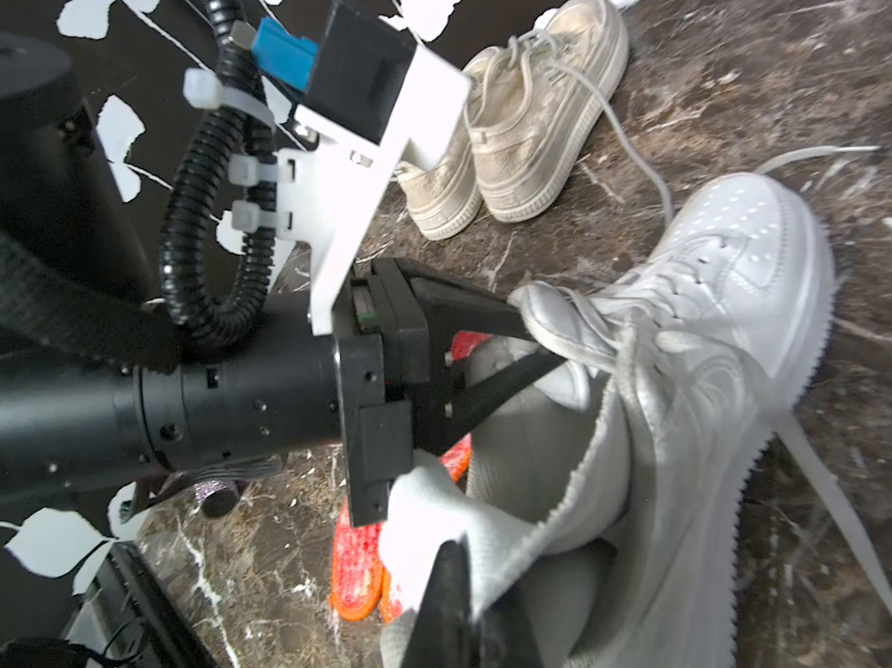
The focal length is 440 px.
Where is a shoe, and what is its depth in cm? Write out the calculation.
Position in the image: (530, 129)
Opposite edges: (486, 73), (590, 129)
Size in the image = sqrt((590 - 486)^2 + (129 - 73)^2) = 118 px
Real size ≈ 10.9 cm
Distance = focal length * real size / size in the image = 440 * 10.9 / 118 = 40.6 cm
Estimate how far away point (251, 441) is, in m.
0.138
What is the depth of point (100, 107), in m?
0.584
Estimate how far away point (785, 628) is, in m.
0.187
